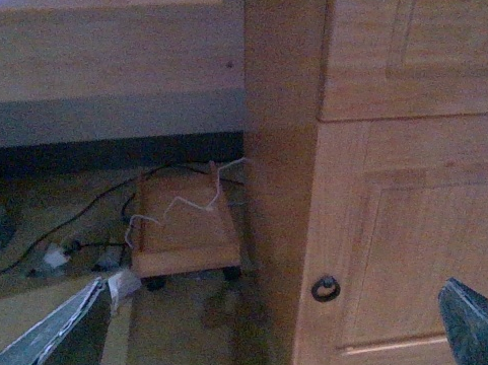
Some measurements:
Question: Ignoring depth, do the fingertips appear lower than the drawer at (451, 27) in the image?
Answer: yes

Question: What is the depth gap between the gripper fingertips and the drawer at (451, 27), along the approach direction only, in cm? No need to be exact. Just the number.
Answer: 36

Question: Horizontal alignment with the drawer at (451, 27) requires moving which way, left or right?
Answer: right

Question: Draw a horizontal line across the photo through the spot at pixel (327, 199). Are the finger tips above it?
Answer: no

